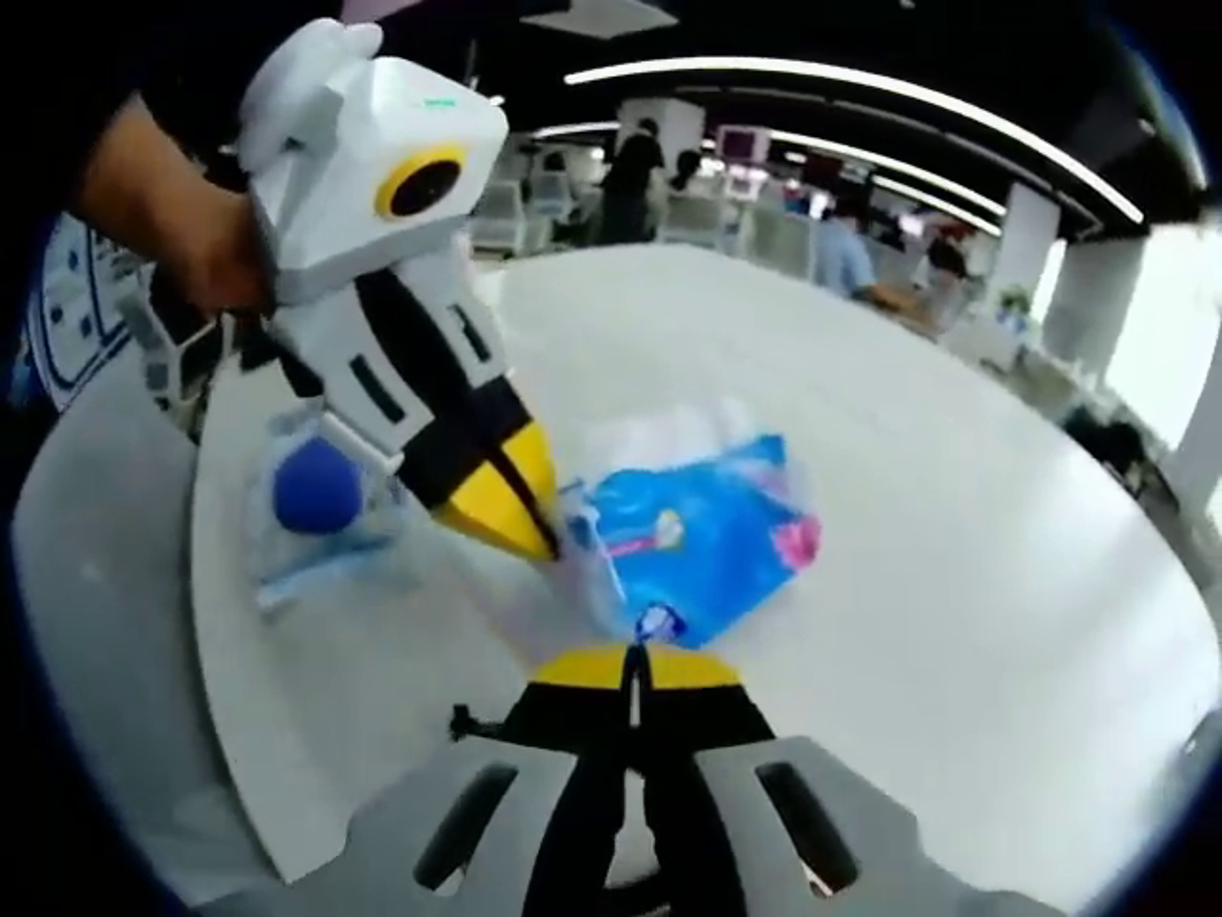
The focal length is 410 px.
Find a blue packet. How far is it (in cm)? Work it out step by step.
Position in the image: (680, 545)
Edges: (673, 469), (722, 632)
Apparent size = sqrt((722 - 673)^2 + (632 - 469)^2) = 170 px
True size ≈ 6.9 cm
Distance from the camera = focal length * true size / apparent size = 410 * 6.9 / 170 = 16.6 cm
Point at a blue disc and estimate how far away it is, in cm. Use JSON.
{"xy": [316, 488], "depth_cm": 21.8}
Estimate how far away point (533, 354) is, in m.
0.404
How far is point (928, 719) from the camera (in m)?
0.145
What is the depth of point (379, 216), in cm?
7.7
